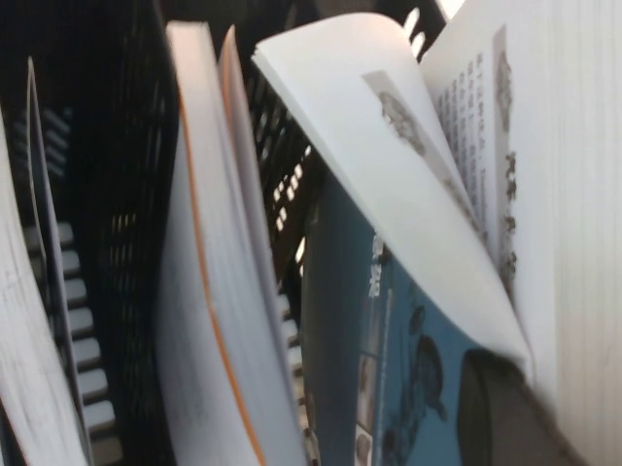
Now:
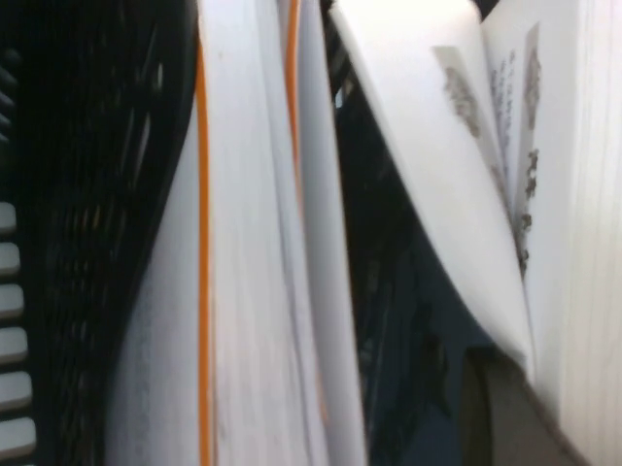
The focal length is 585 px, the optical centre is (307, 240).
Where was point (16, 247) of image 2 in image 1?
[75, 252]
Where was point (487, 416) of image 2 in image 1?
on the gripper
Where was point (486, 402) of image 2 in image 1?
on the gripper
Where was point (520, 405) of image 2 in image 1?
on the gripper
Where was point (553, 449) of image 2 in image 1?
on the gripper
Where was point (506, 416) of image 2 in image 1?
on the gripper
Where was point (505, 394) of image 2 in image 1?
on the gripper
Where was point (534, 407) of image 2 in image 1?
on the gripper
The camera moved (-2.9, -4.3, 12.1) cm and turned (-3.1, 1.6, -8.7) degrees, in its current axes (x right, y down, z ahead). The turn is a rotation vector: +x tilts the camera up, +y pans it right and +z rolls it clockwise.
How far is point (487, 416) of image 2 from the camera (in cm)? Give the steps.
Match in image 1: it moves with the camera, so can't triangulate
Estimated depth: about 8.7 cm
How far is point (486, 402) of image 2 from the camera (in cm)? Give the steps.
Match in image 1: it moves with the camera, so can't triangulate
Estimated depth: about 9.1 cm
